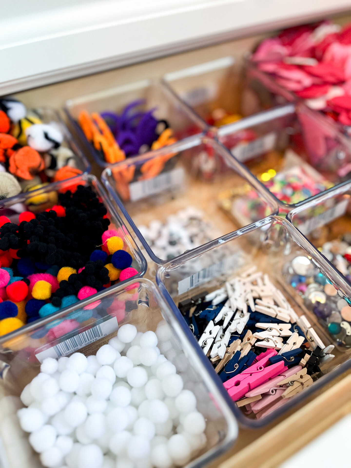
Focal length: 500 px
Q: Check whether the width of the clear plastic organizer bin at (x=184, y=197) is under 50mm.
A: No.
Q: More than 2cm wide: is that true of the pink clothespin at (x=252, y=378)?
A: No.
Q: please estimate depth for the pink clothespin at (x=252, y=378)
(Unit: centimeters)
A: 22.2
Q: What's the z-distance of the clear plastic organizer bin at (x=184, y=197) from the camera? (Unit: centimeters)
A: 32.7
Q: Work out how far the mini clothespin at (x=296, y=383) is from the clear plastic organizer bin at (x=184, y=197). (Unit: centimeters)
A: 14.6
